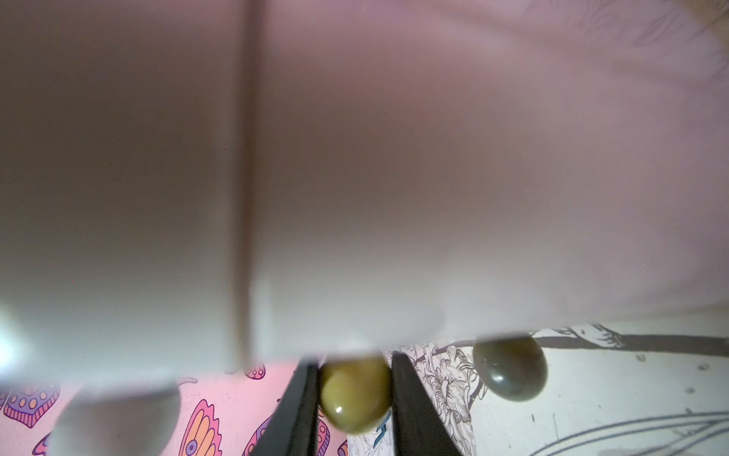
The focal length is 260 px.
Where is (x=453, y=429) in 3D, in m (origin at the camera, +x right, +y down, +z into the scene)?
(0.076, 0.154, 0.205)

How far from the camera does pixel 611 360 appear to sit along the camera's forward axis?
110 mm

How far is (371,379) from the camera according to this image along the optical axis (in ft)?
0.270

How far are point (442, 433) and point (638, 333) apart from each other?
0.100 meters

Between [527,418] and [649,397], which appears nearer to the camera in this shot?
[649,397]

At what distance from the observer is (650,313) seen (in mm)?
99

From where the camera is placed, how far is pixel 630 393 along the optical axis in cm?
10.3

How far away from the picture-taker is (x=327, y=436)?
567 millimetres

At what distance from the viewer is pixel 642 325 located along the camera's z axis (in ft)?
0.330

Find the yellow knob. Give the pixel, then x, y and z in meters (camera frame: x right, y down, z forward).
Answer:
(355, 395), at (-0.001, 0.050, 0.080)

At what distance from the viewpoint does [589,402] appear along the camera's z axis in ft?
0.384

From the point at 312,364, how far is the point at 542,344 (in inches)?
5.03

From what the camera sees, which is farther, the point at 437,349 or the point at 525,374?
the point at 437,349

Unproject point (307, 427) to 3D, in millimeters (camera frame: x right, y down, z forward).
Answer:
(-14, 50, 67)

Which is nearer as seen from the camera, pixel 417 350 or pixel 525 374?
pixel 525 374

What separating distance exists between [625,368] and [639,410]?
0.014m

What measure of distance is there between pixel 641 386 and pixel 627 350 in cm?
1.2

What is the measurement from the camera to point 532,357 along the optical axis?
0.102 m
